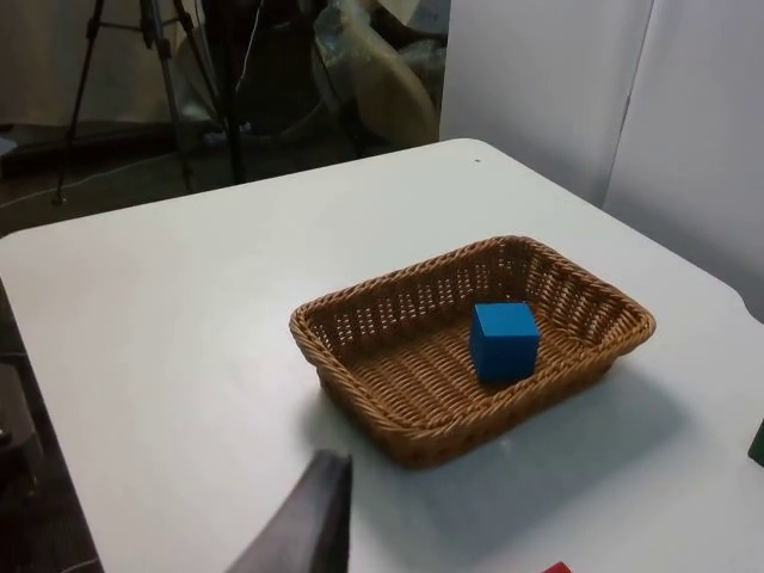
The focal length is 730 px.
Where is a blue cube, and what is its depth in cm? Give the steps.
Position in the image: (505, 331)
Opposite edges: (469, 344), (537, 344)
Size in pixels = 537 − 469 = 68 px
Actual size ≈ 6.2 cm
Distance = focal length × actual size ÷ size in pixels = 730 × 6.2 ÷ 68 = 66.6 cm
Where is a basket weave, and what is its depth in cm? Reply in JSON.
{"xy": [383, 340], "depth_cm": 69.7}
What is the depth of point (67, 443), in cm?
59.4
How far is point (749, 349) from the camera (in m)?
0.74
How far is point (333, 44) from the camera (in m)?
2.38
